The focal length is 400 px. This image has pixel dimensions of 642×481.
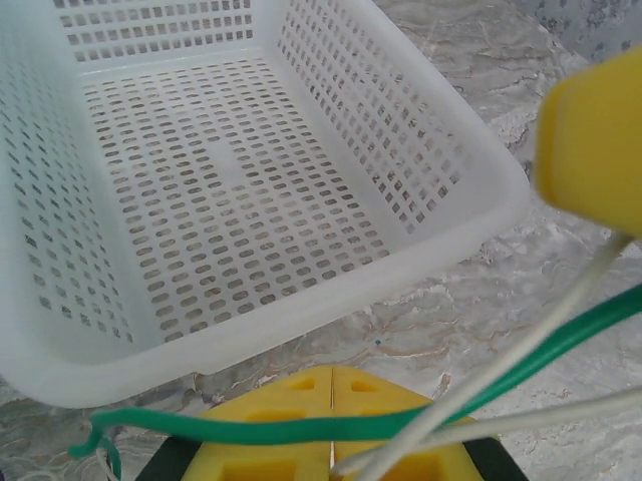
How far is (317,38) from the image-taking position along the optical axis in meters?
0.342

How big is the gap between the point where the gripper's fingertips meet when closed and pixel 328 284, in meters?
0.078

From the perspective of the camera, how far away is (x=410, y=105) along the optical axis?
0.899ft

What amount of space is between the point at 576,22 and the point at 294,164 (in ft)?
1.778

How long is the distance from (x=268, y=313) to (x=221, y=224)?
14.7 centimetres

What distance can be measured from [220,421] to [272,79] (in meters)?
0.372

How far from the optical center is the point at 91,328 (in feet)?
0.604

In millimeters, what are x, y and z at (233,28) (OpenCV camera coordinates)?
(-90, -207, 380)

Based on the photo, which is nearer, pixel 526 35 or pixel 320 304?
pixel 320 304

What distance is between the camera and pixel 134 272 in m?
0.257

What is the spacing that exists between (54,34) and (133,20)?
0.063 m

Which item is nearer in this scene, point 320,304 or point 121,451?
point 320,304

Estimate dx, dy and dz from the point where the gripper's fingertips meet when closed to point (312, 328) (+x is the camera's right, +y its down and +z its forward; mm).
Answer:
(-7, 0, 65)

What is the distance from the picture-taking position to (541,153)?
0.155 ft

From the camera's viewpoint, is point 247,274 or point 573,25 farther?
point 573,25

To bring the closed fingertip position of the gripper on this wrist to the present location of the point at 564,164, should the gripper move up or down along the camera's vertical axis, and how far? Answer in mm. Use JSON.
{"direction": "up", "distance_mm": 44}

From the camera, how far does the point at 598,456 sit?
252 millimetres

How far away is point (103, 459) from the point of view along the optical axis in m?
0.207

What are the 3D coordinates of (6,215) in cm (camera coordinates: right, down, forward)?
(-13.6, -1.1, 16.5)

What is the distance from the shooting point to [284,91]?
378 millimetres

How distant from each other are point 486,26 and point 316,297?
0.531m

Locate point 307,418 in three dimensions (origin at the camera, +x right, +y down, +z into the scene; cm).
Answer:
(-0.3, 3.1, 6.8)

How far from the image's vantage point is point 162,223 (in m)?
0.284

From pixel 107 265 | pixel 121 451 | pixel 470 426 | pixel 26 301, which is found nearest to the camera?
pixel 470 426

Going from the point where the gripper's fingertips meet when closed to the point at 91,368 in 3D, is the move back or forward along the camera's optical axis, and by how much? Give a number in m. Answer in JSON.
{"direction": "forward", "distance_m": 0.044}

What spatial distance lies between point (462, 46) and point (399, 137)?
289 mm

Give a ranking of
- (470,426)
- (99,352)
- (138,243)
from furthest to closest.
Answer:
(138,243), (99,352), (470,426)
